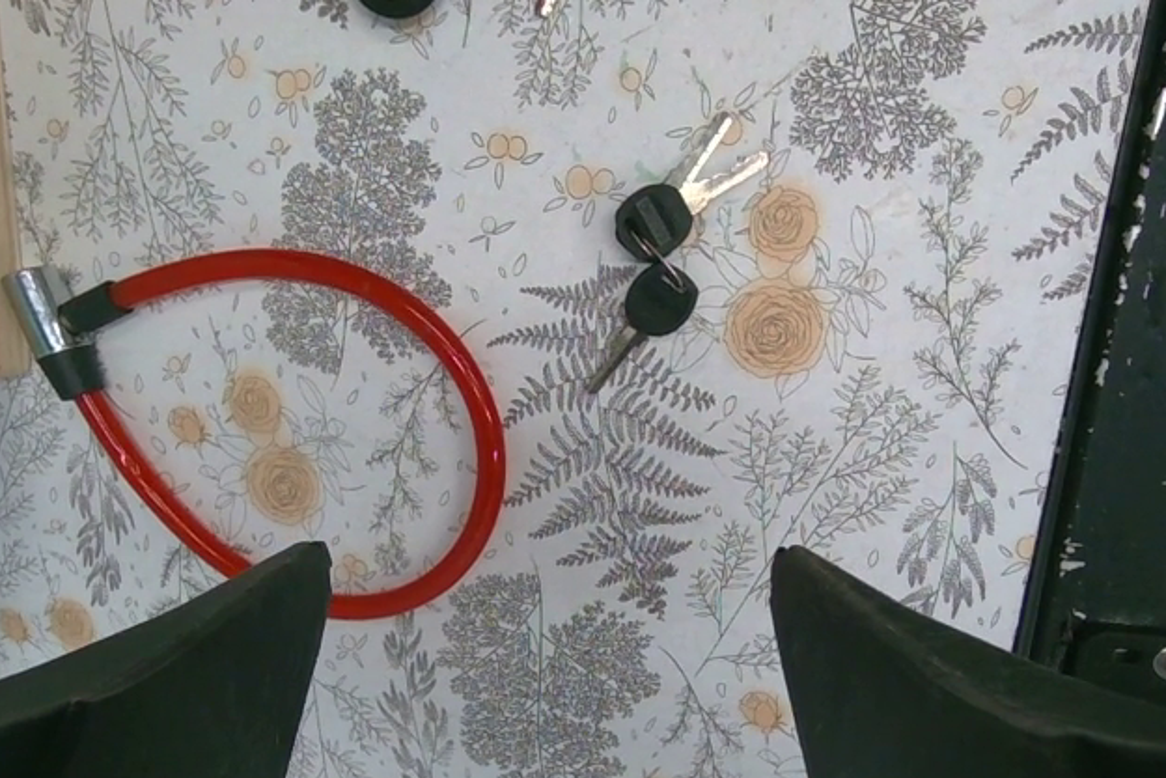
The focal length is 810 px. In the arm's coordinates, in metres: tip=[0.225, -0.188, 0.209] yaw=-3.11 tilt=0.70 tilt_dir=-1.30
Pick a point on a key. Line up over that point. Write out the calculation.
Key: pixel (659, 299)
Going straight down, the gripper lands at: (646, 408)
Offset right in the picture ≈ 0.005 m
Offset up in the picture ≈ 0.046 m
Picture right, in the arm's axes = (cos(yaw), sin(yaw)) = (cos(-3.11), sin(-3.11)) = (-1.000, -0.032)
Picture up, in the arm's axes = (-sin(yaw), cos(yaw)) = (0.032, -1.000)
Move = offset right · picture right + offset up · picture up = 0.005 · (-1.000, -0.032) + 0.046 · (0.032, -1.000) = (-0.004, -0.046) m
Target = tip + move = (0.225, -0.188) + (-0.004, -0.046) = (0.221, -0.234) m
Length of the move = √((-0.004)² + (-0.046)²) = 0.046 m
Lined up before the move (within 0.02 m)? 0.046 ≥ 0.02, so no
